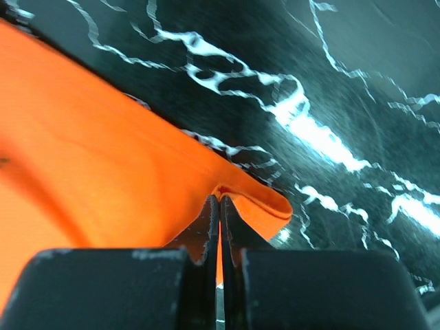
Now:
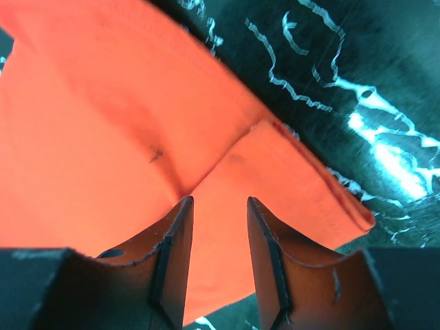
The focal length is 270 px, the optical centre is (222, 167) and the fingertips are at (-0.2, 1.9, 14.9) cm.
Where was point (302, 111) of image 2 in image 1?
[142, 75]
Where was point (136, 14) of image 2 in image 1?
out of view
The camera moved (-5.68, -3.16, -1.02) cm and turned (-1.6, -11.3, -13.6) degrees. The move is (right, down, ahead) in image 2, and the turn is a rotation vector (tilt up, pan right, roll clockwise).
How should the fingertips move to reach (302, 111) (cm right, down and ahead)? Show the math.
Match in image 1: (142, 75)
Lens distortion: small
With the camera's turn undone = (142, 75) rotated by (1.6, 11.3, 13.6) degrees = (220, 60)
Disparity in x = 220 − 302 = -82 px
Pixels from centre = 220 − 222 = -2 px
Depth = (focal length × move right − pixels from centre × move ahead) / disparity = (270 × (-5.68) − (-2) × (-1.02)) / (-82) = (-1533.6 − 2.04) / (-82) = -1535.64 / (-82) = 18.7 cm
Right of the camera = (x − centre x) × depth / focal length = (302 − 222) × 18.7 / 270 = 5.5 cm
Down from the camera = (y − centre y) × depth / focal length = (111 − 167) × 18.7 / 270 = -3.9 cm
Offset = (right, down, depth) − fingertips = (5.5, -3.9, 18.7) − (-0.2, 1.9, 14.9) = (5.7, -5.8, 3.8) cm
If I closed now, would that point be between the fingertips? no
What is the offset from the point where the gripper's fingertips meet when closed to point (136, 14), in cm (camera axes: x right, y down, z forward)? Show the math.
Match in image 1: out of view, so can't triangulate
Depth ≈ 17.3 cm
Right of the camera ≈ -5.6 cm
Down from the camera ≈ -10.0 cm
Offset = (right, down, depth) − fingertips = (-5.6, -10.0, 17.3) − (-0.2, 1.9, 14.9) = (-5.4, -11.9, 2.4) cm
If I closed now, would that point be between the fingertips? no
